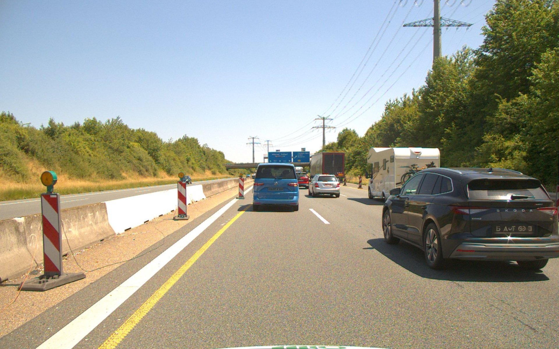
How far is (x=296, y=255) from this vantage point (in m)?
8.74

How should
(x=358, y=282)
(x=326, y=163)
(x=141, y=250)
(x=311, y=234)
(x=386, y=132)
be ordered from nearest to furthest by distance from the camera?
(x=358, y=282) < (x=141, y=250) < (x=311, y=234) < (x=326, y=163) < (x=386, y=132)

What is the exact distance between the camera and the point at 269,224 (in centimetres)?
1370

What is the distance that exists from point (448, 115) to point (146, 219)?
133 feet

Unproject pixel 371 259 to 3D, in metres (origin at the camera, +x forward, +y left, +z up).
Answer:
(8.42, -1.56, -1.50)

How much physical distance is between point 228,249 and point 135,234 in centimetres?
344

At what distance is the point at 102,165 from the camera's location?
70.8m

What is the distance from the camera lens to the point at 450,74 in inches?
2239

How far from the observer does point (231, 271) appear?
7.26 metres

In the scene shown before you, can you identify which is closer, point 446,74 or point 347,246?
point 347,246

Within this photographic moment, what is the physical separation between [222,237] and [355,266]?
425 centimetres

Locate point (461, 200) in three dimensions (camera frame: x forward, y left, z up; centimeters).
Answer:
(701, -264, -41)

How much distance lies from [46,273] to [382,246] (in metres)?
6.25

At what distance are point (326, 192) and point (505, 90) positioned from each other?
1897 centimetres

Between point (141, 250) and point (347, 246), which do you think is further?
point (347, 246)

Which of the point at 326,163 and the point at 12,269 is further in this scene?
the point at 326,163

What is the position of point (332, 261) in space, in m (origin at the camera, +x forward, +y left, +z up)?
(8.19, -0.85, -1.49)

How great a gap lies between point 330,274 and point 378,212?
11838 millimetres

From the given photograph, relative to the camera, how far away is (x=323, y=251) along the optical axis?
30.1ft

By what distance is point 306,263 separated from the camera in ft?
26.4

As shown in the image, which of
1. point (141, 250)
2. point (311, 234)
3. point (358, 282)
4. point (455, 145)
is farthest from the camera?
point (455, 145)

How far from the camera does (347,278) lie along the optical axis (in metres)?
6.94

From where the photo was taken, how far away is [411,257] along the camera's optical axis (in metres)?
8.60
